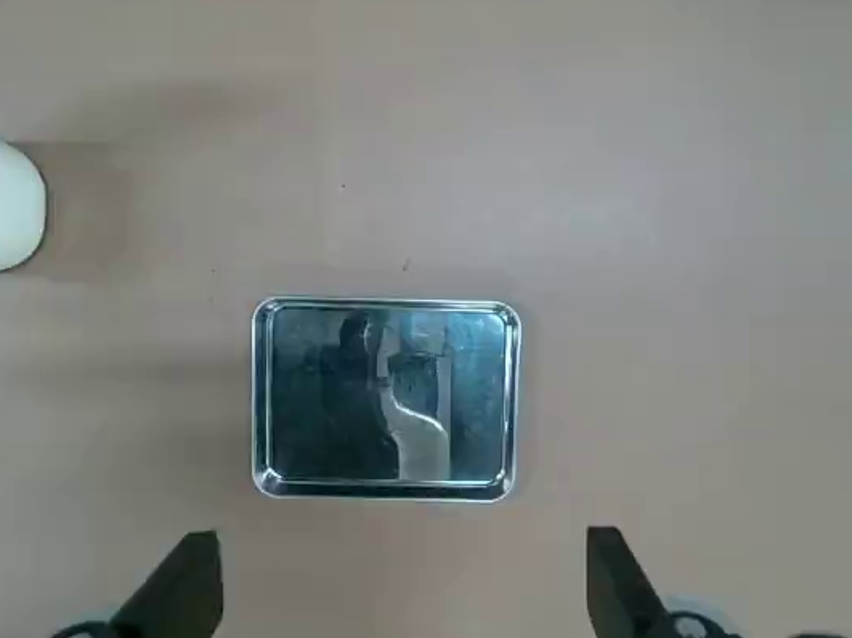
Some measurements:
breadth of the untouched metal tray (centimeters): 26.5
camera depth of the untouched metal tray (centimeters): 62.8
